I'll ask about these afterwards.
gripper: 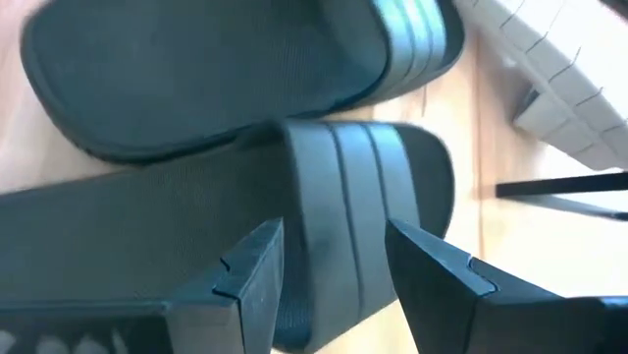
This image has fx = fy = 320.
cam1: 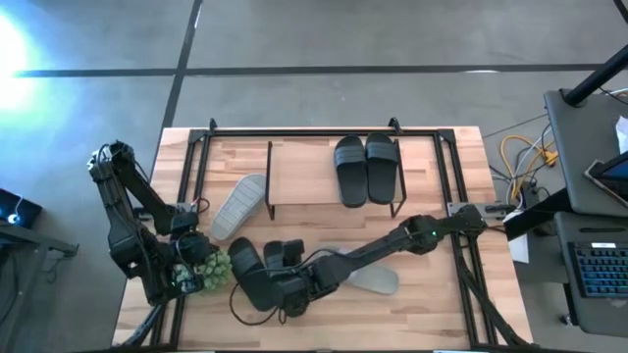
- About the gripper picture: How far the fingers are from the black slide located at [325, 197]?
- My estimate: 0.015m.
